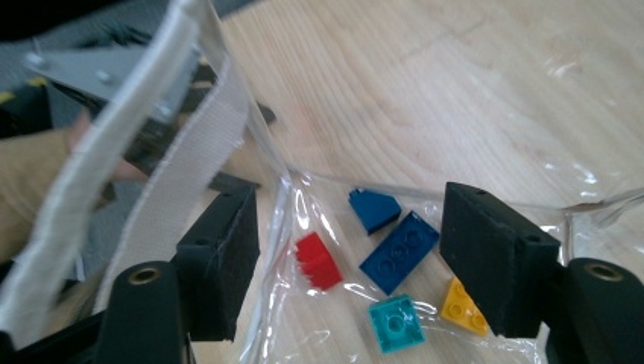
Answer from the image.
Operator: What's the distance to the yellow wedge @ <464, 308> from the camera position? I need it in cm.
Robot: Roughly 23.1 centimetres
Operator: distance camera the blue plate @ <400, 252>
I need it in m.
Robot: Roughly 0.260 metres
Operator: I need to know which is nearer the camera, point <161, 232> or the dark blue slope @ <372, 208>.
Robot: Point <161, 232>
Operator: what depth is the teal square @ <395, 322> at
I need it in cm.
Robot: Roughly 23.5 centimetres
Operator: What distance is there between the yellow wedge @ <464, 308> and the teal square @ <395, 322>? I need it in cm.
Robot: Roughly 4.9 centimetres
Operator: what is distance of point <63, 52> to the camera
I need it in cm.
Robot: Roughly 16.9 centimetres
